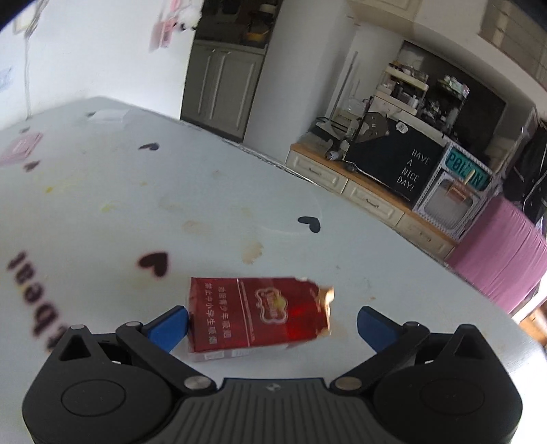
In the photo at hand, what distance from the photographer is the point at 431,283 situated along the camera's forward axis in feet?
0.91

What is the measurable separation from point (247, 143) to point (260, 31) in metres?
1.01

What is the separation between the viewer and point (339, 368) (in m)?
0.17

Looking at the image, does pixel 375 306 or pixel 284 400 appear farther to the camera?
pixel 375 306

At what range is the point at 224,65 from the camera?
1.72 meters

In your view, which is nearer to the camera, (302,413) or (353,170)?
(302,413)

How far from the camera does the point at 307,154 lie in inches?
72.45

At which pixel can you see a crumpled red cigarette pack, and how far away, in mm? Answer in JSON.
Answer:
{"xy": [256, 316], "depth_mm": 157}

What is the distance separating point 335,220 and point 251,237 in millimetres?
118

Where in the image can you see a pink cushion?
[503, 253]

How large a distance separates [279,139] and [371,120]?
72.1 cm

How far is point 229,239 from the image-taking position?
9.46 inches

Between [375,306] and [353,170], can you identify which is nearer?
[375,306]

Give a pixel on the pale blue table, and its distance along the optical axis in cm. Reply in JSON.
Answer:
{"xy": [171, 212], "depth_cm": 24.5}

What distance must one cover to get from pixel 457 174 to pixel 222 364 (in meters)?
1.79

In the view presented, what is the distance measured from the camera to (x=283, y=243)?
0.26 m

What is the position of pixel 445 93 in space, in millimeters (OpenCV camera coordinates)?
(1170, -1062, 1205)

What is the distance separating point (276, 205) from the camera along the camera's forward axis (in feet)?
0.98

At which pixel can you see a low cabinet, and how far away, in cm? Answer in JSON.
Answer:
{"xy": [373, 195], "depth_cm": 173.1}

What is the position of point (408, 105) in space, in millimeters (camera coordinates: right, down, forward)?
(918, -980, 1361)

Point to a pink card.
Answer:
(21, 150)

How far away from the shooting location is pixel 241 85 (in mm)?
1769
